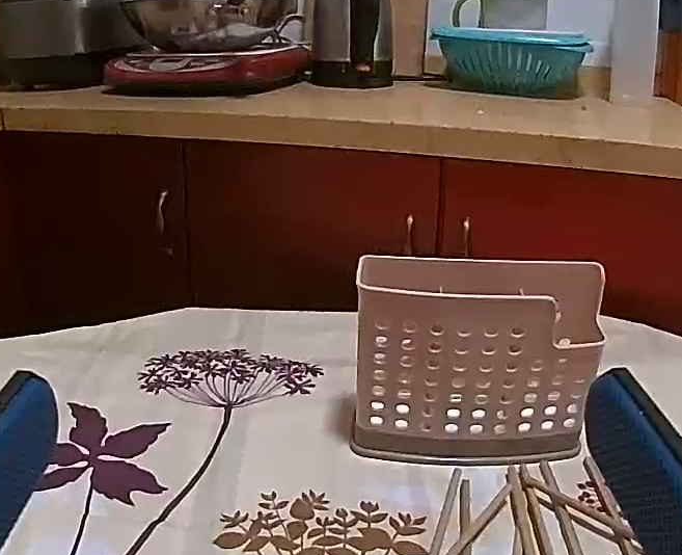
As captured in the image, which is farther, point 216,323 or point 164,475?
point 216,323

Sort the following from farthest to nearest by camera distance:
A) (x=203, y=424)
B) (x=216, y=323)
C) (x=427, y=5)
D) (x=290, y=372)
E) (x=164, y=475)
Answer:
(x=427, y=5), (x=216, y=323), (x=290, y=372), (x=203, y=424), (x=164, y=475)

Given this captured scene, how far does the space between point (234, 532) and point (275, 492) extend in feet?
0.17

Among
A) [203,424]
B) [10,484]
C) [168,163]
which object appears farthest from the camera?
[168,163]

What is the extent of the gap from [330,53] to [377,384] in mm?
754

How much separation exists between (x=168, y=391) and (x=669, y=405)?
0.46m

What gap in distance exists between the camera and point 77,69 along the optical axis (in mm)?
1073

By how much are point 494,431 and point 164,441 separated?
25.9cm

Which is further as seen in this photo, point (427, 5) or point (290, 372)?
point (427, 5)

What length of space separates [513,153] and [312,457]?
0.45m

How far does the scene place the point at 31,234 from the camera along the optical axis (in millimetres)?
1015

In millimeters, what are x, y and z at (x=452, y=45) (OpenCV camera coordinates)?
(192, -391, 1027)

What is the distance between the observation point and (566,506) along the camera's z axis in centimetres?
42.6

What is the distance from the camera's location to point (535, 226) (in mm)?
787

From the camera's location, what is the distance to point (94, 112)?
879mm

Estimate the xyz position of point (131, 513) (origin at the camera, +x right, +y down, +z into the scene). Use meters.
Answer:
(-0.145, 0.170, 0.414)

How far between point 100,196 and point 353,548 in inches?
28.81

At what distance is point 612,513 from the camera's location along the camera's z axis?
0.41 meters

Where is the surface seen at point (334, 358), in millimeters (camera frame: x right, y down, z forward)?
(-6, 80, 630)

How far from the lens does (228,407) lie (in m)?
0.54

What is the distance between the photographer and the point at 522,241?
0.80 m

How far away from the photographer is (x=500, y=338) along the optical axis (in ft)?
1.42

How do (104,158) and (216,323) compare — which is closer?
(216,323)
